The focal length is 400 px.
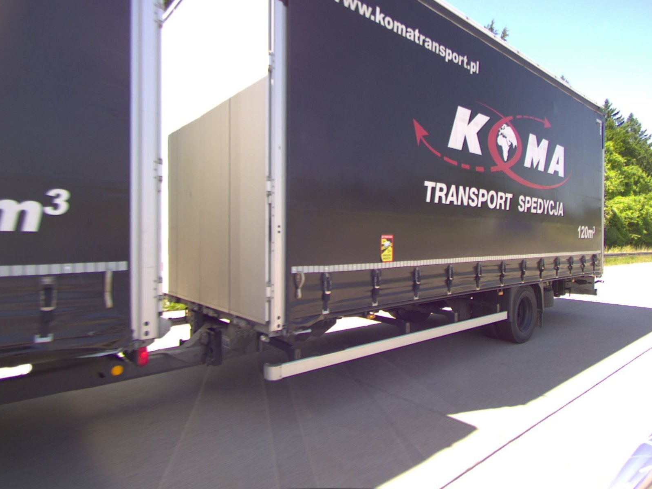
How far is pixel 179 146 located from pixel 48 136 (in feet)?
31.0

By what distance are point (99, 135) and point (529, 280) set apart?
11533 millimetres

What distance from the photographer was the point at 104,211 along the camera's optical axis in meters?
11.6

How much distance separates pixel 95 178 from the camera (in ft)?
37.6

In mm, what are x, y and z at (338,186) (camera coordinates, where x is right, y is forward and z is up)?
(101, 3388, 471)

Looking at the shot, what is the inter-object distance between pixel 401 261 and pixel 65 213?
9640 millimetres

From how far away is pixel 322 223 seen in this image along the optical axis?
10.9 feet

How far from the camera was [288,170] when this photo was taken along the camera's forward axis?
3.69 metres

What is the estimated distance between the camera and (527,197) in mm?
5593

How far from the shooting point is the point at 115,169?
1108 cm

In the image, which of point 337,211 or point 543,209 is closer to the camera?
point 337,211

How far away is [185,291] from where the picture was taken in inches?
151

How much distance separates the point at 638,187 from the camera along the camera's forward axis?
4443 cm

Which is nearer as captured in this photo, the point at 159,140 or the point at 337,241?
the point at 337,241

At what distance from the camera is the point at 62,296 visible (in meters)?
7.82

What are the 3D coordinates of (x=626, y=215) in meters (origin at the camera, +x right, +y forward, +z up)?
(29.95, 39.91, 2.74)

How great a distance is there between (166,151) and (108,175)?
325 inches

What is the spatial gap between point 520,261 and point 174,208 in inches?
177

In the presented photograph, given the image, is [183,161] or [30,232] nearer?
[183,161]

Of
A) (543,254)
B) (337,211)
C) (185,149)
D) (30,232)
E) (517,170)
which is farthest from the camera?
(30,232)

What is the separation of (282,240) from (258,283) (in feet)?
1.97

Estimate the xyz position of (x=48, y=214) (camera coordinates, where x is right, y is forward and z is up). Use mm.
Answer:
(-7055, 10364, 722)

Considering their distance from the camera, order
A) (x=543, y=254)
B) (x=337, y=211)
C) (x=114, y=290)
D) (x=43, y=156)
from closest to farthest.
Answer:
(x=337, y=211)
(x=543, y=254)
(x=114, y=290)
(x=43, y=156)
